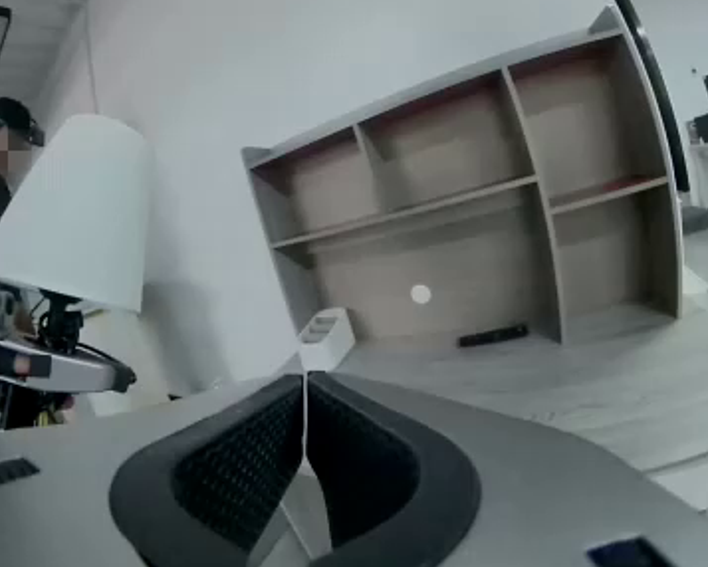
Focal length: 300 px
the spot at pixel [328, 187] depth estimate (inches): 30.6
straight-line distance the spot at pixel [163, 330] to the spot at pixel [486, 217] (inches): 57.0
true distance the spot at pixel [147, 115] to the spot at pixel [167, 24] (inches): 15.4
